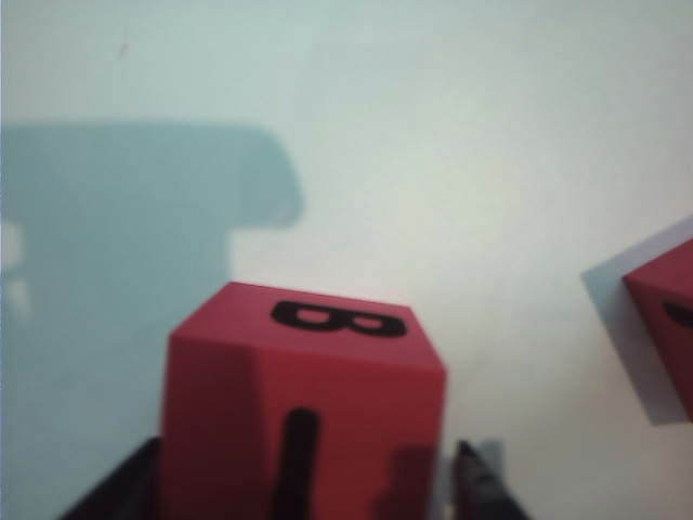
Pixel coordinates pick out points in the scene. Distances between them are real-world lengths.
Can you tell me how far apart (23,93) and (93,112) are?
20mm

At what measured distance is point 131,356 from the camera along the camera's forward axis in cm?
14.5

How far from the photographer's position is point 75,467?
149mm

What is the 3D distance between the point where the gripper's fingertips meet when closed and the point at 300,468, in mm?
5

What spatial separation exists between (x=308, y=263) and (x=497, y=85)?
0.073m

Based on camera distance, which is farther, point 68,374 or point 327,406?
point 68,374

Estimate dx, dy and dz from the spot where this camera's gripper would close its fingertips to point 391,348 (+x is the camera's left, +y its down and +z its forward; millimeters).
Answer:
(-16, -21, 3)

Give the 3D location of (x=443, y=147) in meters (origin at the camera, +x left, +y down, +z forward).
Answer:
(-0.025, -0.032, 0.138)

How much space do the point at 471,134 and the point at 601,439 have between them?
0.100 metres

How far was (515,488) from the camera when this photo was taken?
15.2cm

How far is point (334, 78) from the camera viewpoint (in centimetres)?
13.6

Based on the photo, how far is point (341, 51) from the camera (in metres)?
0.135

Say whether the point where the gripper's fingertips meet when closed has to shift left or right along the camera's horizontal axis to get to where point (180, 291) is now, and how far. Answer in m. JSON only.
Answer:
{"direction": "left", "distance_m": 0.042}

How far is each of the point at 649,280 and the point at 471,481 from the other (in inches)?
3.21

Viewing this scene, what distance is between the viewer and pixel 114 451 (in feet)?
0.487

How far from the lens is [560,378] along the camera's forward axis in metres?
0.148

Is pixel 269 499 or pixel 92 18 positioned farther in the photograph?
pixel 92 18

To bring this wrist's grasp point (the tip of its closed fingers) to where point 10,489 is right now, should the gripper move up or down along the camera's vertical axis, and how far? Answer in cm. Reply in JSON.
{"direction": "down", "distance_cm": 3.2}

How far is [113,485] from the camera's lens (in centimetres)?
8.1

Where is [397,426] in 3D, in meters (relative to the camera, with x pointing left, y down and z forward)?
(-0.008, 0.030, 0.090)

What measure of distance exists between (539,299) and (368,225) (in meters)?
0.055

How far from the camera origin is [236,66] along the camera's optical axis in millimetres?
135

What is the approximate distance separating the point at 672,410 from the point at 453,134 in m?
0.107

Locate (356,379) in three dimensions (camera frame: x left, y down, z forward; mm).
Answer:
(0, 21, 89)

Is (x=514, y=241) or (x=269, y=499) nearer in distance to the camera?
(x=269, y=499)
